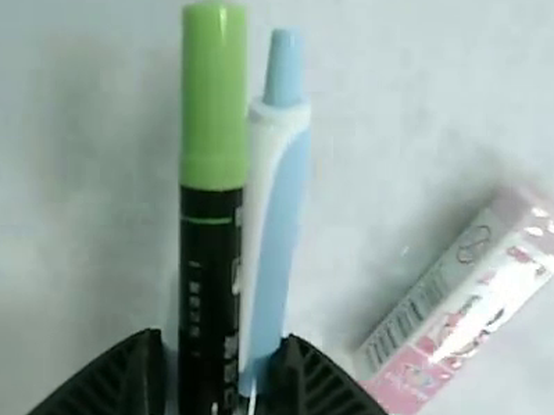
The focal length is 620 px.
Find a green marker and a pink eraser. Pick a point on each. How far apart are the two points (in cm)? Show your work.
Green marker: pixel (211, 145), depth ≈ 11.2 cm
Pink eraser: pixel (465, 303), depth ≈ 15.6 cm
Offset across the image ≈ 6.9 cm
Depth offset = 15.6 − 11.2 = 4.4 cm
Distance = √(offset across the image² + depth offset²) = √(6.9² + 4.4²) = 8.2 cm
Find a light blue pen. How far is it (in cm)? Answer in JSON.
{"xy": [274, 172], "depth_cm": 12.3}
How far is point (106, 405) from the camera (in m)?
0.110
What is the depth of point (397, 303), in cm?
17.0
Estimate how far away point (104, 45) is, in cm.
14.8
